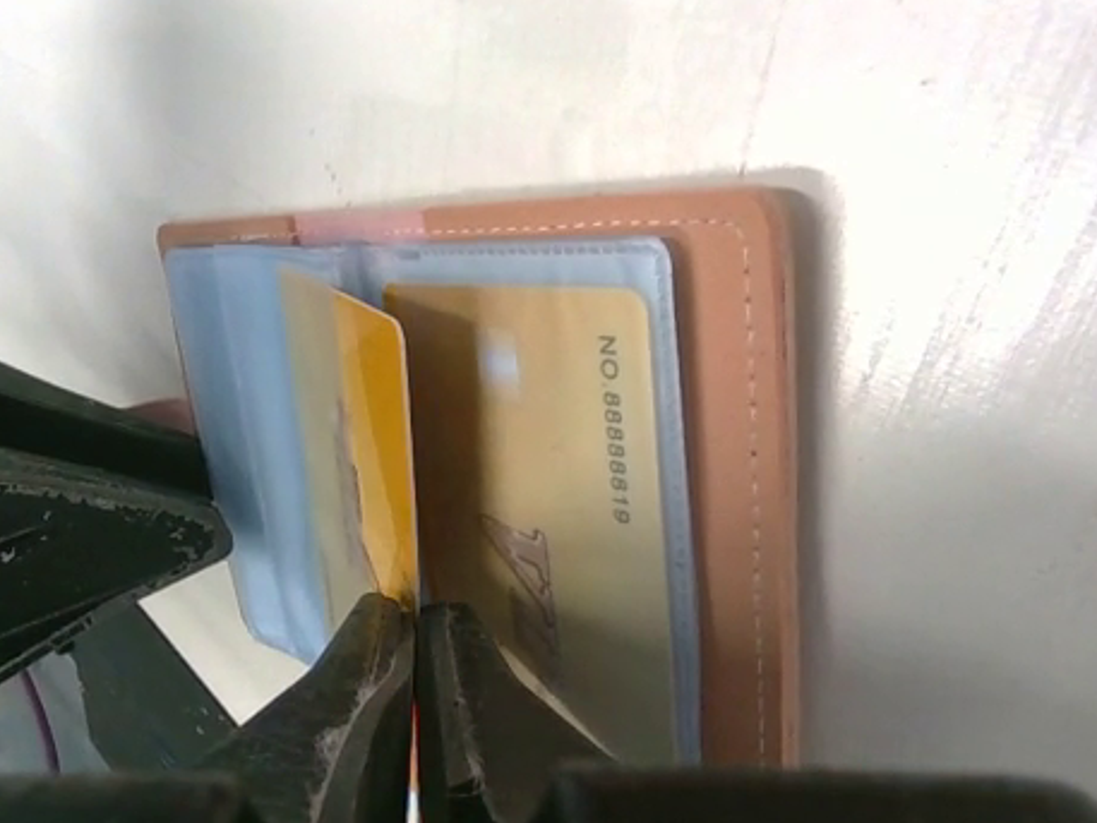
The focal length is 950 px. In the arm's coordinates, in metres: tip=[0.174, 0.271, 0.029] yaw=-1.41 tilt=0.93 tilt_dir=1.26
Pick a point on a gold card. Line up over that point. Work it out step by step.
Gold card: at (531, 377)
Going straight down, the gripper lands at: (480, 583)
Error right in the picture ≈ 0.008 m
Error up in the picture ≈ 0.039 m
Picture right, in the arm's axes = (cos(yaw), sin(yaw)) = (cos(-1.41), sin(-1.41)) = (0.160, -0.987)
Picture up, in the arm's axes = (-sin(yaw), cos(yaw)) = (0.987, 0.160)
Move = error right × picture right + error up × picture up = 0.008 × (0.160, -0.987) + 0.039 × (0.987, 0.160) = (0.040, -0.002) m
Goal = tip + move = (0.174, 0.271) + (0.040, -0.002) = (0.214, 0.269) m
Distance to move = √(0.040² + (-0.002)²) = 0.040 m
Lined up already (within 0.02 m)? 0.040 ≥ 0.02, so no
